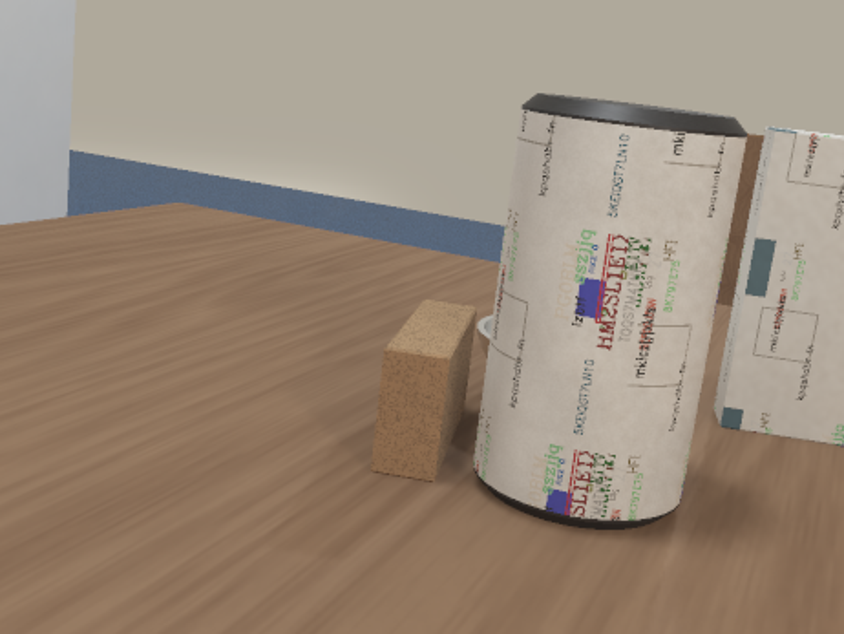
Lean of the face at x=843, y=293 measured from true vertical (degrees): 0
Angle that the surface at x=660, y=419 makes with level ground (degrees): 90
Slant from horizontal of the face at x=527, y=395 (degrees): 90
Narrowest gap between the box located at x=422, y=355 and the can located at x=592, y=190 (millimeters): 10
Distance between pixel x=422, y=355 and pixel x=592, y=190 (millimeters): 74
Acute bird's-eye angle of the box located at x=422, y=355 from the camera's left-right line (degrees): 81
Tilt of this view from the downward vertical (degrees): 76
